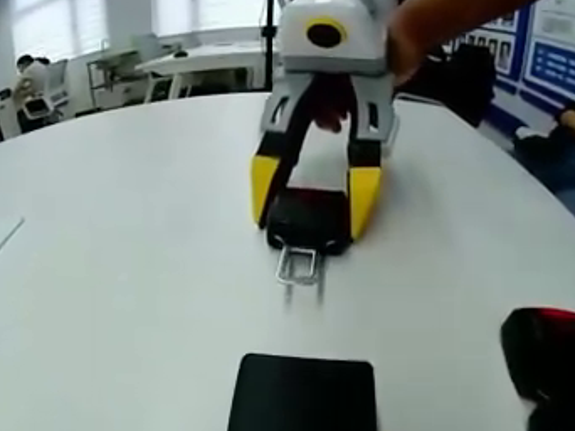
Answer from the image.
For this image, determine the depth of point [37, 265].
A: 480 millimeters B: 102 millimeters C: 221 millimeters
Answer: C
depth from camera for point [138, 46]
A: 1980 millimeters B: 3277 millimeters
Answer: A
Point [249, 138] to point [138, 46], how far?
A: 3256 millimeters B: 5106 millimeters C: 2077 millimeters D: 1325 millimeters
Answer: C
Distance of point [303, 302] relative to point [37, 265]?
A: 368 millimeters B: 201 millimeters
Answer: B
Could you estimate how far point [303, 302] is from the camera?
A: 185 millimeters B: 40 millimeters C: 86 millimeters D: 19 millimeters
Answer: A
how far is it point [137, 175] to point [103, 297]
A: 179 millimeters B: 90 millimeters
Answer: A
